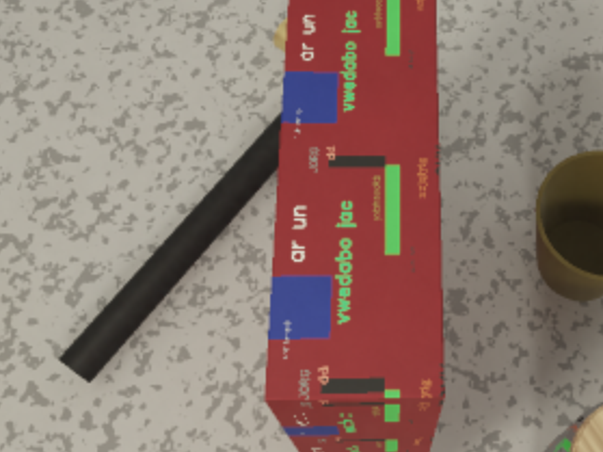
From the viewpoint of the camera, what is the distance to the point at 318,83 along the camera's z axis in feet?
1.100

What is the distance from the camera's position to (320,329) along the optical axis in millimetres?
301

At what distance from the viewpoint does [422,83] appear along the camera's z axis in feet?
1.088

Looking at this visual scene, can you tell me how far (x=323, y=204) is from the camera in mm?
317

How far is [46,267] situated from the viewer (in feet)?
2.145

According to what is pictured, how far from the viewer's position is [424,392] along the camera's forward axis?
0.953ft

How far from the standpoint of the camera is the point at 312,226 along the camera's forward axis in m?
0.315

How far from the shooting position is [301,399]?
11.59 inches

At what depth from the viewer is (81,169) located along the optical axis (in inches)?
26.72
